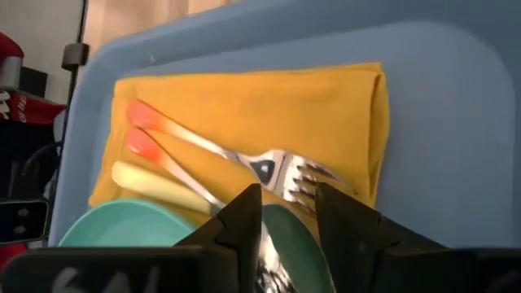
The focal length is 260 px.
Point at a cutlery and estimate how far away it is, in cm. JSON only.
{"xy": [138, 180], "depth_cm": 19.5}
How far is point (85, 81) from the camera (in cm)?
25.1
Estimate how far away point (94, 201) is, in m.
0.222
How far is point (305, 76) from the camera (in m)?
0.137
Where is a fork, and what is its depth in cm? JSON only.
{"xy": [285, 171], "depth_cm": 13.8}
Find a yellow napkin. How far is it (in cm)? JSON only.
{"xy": [310, 112], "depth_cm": 13.5}
